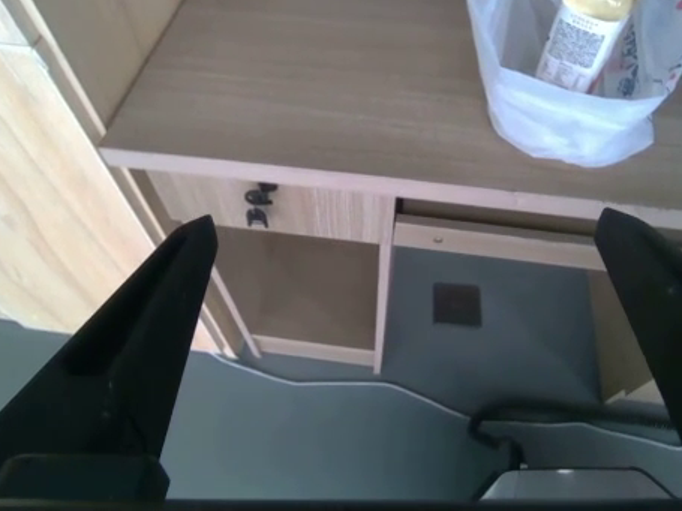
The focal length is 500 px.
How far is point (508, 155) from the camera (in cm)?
50.2
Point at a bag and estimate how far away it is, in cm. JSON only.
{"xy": [583, 129], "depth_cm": 44.4}
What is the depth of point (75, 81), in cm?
47.0
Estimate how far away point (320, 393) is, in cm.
107.5
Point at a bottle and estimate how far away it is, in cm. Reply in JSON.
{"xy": [570, 39], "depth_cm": 45.9}
